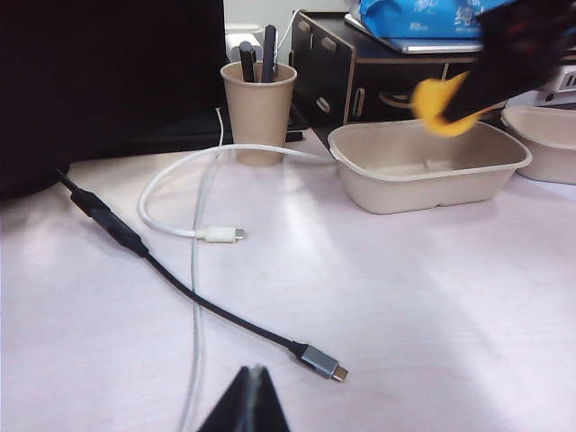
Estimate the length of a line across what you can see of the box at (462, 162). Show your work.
Actual size: about 17.4 cm
Edges: (339, 171), (531, 158)
Size in the image = sqrt((531 - 339)^2 + (171 - 158)^2) = 192 px
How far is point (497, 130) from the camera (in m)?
0.42
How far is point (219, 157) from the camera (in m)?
0.45
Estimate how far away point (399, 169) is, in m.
0.44
